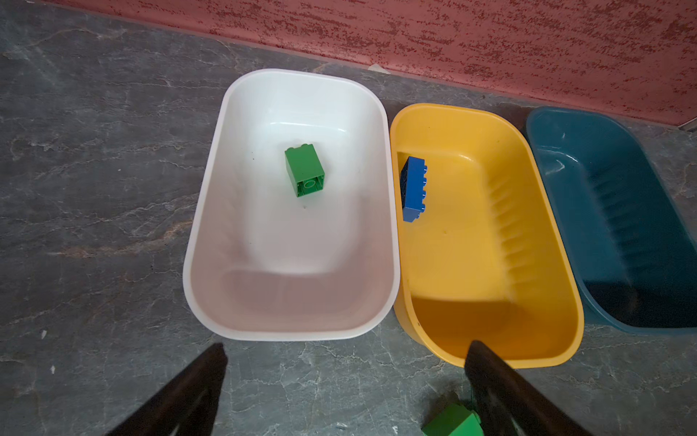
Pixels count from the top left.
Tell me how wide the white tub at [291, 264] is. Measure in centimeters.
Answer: 16.4 cm, roughly.
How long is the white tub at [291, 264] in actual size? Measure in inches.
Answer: Around 9.7 in long.
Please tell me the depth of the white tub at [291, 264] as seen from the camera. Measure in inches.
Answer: Depth: 9.9 in.
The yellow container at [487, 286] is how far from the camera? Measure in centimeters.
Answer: About 27.3 cm.
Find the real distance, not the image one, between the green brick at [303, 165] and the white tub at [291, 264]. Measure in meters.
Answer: Looks like 0.096 m.
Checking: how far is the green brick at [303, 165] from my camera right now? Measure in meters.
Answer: That's 0.258 m.
